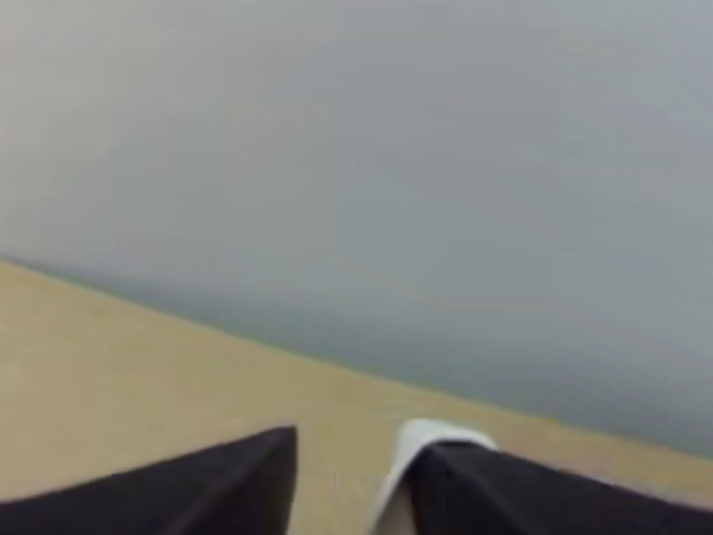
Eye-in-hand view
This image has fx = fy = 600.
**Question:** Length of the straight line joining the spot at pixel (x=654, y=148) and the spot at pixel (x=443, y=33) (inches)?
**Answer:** 3.3 inches

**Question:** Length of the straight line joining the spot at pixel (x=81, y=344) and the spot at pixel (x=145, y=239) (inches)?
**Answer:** 2.2 inches

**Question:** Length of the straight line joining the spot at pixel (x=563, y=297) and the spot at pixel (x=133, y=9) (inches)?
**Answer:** 7.9 inches

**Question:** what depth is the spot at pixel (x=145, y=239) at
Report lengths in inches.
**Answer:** 10.1 inches

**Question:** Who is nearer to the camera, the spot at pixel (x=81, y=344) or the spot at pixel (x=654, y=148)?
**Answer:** The spot at pixel (x=654, y=148)

